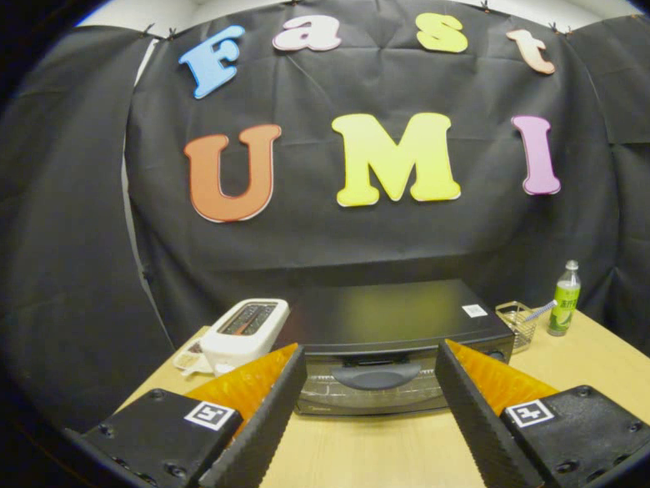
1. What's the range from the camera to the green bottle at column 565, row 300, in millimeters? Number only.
392
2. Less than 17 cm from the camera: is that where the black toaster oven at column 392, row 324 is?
no
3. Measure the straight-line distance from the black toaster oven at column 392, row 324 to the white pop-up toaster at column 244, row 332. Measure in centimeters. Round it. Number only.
24
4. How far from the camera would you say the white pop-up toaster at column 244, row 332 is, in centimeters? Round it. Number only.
41
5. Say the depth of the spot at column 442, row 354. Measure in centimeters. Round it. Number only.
12
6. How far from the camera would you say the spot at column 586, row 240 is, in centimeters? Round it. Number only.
61
